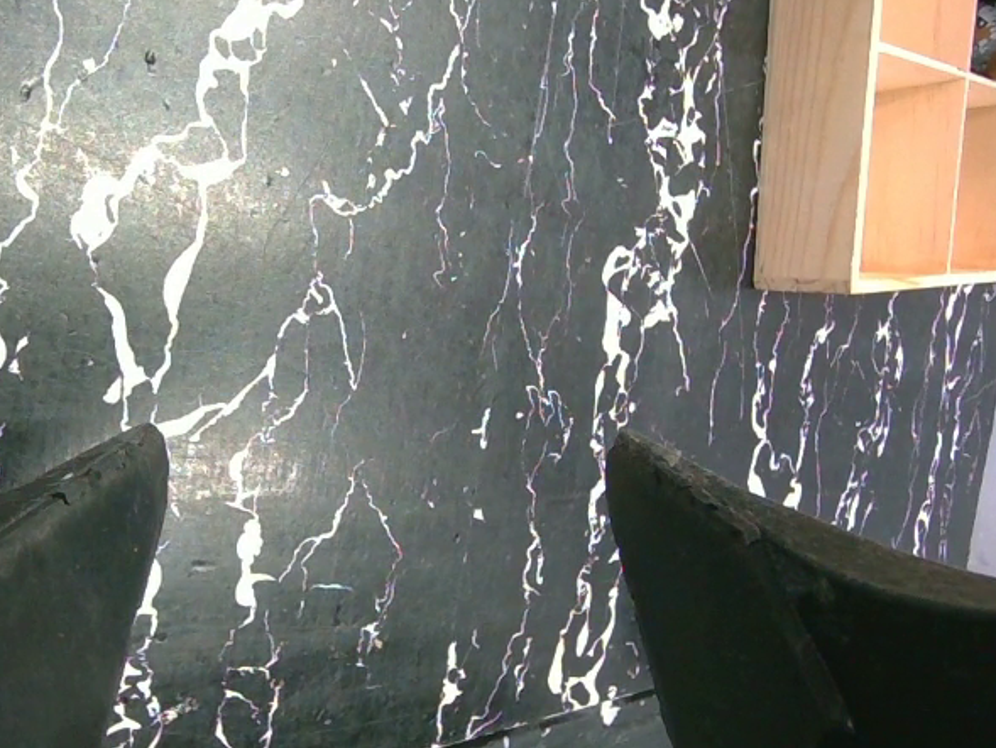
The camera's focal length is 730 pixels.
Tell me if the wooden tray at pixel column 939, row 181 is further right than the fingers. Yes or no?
yes

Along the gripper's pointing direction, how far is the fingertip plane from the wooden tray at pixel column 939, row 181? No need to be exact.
Something like 10 in.

